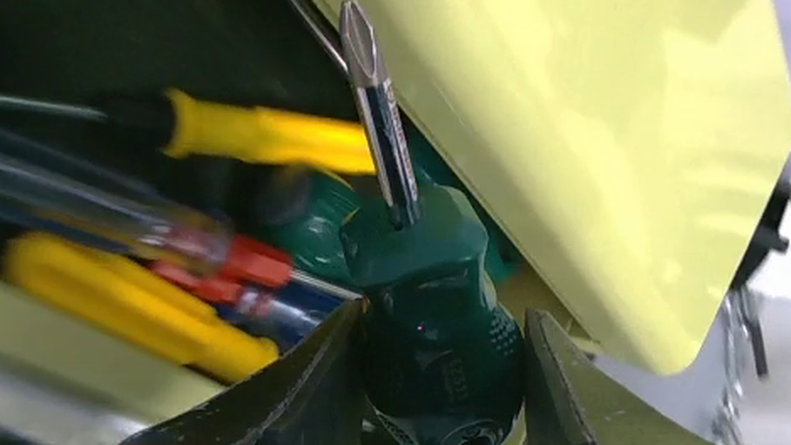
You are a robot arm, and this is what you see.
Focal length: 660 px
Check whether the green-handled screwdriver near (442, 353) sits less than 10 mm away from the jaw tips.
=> no
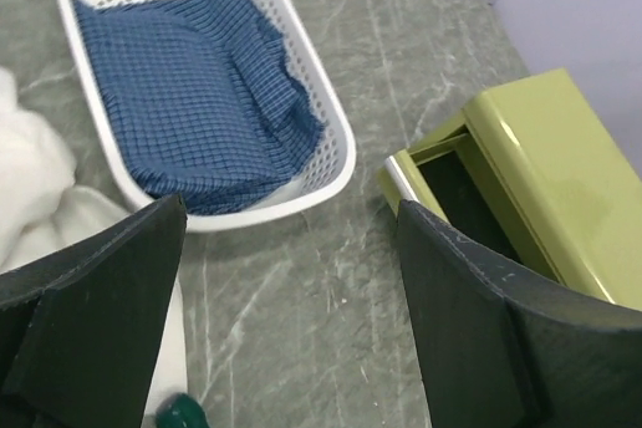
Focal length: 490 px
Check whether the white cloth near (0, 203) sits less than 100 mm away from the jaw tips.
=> no
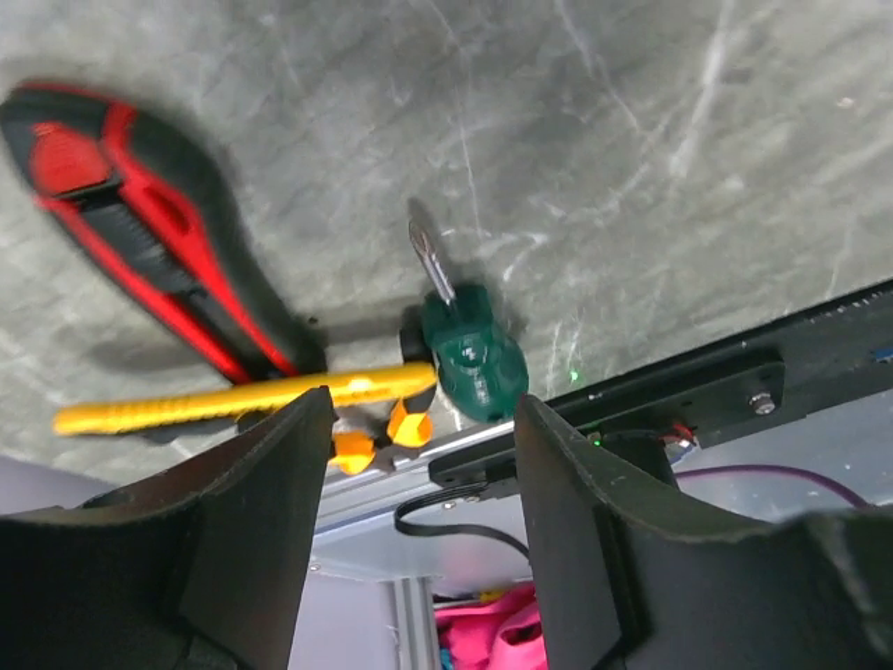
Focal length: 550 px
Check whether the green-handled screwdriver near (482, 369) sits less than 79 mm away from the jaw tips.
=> yes
